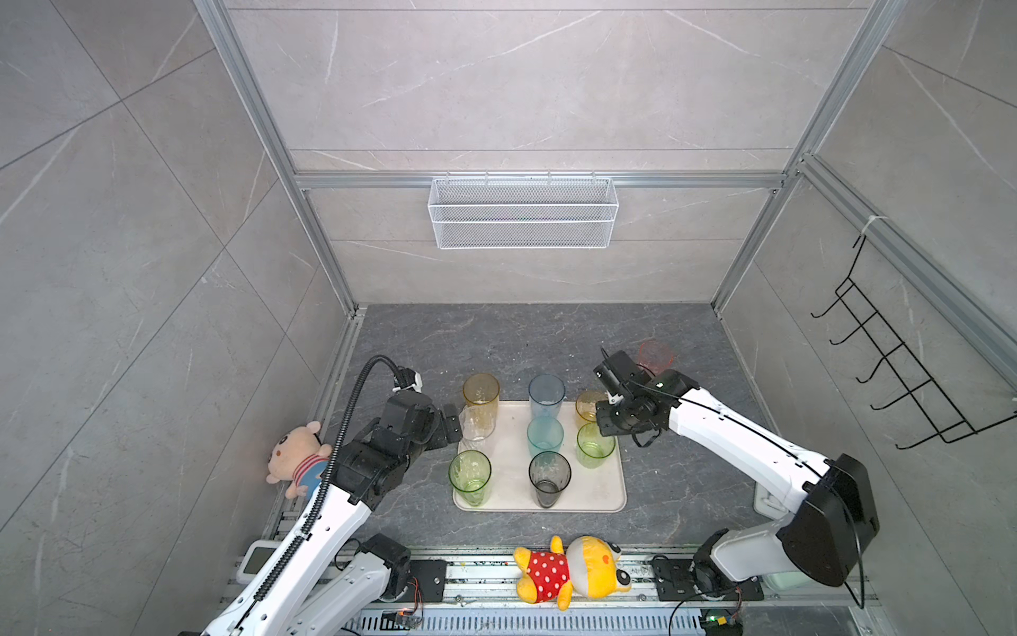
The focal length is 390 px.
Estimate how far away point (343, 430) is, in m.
0.490
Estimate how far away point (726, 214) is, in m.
1.033
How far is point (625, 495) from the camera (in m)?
0.845
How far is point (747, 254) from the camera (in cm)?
110.1
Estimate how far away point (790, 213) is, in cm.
98.5
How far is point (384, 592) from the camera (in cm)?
63.5
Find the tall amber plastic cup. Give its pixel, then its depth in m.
(481, 405), 0.860 m
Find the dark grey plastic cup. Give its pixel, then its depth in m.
(550, 473), 0.719 m
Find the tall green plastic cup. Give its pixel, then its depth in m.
(470, 477), 0.851 m
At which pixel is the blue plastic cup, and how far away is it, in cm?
(547, 389), 90.3 cm
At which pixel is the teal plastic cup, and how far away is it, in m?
(544, 433), 0.917 m
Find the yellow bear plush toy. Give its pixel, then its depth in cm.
(590, 566), 69.8 cm
